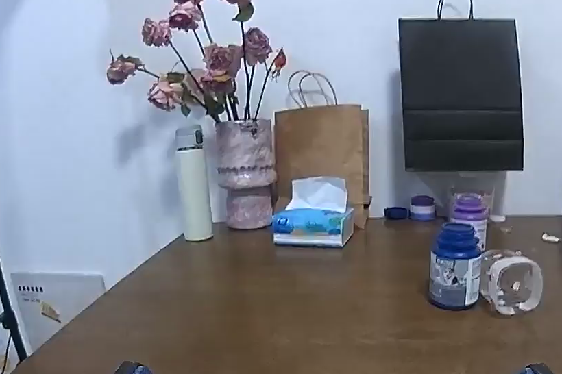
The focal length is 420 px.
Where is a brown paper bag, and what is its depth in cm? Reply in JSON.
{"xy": [314, 139], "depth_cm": 88.7}
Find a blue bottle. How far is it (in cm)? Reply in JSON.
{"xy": [456, 253], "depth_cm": 48.1}
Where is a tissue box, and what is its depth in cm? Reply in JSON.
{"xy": [292, 225], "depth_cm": 76.0}
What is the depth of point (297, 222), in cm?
75.9
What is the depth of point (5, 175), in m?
1.010
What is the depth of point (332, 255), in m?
0.714
